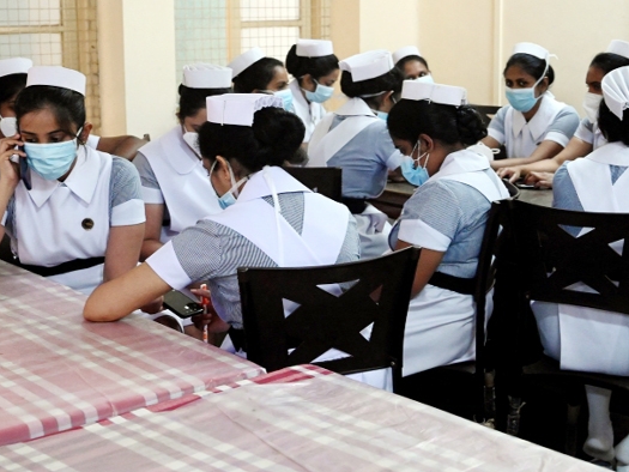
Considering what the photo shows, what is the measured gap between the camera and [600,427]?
248 centimetres

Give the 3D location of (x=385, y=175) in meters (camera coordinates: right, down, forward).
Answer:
(0.26, -0.23, 3.61)

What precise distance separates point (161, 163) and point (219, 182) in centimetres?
95

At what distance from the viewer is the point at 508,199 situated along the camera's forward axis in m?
2.33

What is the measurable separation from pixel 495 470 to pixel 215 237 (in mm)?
926

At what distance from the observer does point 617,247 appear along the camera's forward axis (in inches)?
94.9

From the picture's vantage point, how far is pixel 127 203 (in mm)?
2552

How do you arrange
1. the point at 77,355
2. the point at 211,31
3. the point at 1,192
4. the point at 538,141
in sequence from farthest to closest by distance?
the point at 211,31 → the point at 538,141 → the point at 1,192 → the point at 77,355

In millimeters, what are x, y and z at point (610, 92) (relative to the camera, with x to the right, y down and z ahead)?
(774, -374, 2520)

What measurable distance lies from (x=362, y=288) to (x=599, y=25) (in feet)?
13.0

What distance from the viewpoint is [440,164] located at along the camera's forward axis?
2.63 m

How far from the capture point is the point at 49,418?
1.47m

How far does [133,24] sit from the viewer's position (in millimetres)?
4898

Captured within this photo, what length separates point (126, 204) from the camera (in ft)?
8.37

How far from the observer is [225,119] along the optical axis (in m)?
2.15

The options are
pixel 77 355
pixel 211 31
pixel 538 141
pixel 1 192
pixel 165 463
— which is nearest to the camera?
pixel 165 463

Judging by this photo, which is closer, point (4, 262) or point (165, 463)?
point (165, 463)

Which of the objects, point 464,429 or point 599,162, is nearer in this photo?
point 464,429

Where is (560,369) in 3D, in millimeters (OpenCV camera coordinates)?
(616, 335, 2420)

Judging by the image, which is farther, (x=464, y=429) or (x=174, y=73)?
(x=174, y=73)

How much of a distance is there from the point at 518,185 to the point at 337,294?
1520 millimetres

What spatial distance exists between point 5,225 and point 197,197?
72cm

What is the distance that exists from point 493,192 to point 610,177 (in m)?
0.31
